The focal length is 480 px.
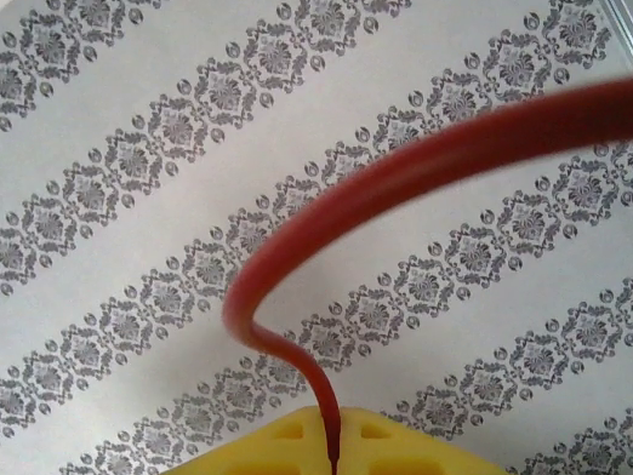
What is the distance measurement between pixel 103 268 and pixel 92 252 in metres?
0.020

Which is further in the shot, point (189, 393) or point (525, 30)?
point (189, 393)

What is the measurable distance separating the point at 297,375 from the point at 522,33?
40.4 cm

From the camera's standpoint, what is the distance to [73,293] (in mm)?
523

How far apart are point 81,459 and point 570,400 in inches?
22.24

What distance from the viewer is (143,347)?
0.529 meters

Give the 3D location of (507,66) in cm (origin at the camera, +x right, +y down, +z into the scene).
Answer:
(17.5, -15.7, 43.8)

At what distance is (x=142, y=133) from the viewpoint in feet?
1.588

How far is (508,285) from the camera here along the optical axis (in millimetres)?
478

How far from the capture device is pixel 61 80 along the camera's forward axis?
481mm

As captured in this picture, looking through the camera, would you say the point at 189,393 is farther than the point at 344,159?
Yes

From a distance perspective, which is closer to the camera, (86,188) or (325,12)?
(325,12)

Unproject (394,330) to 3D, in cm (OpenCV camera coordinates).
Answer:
(8.2, 9.8, 49.9)

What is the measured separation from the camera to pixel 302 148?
0.472m

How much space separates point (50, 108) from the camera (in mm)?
487

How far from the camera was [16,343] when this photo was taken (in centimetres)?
54.0

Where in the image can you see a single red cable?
(422, 152)

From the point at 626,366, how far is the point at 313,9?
0.476 meters
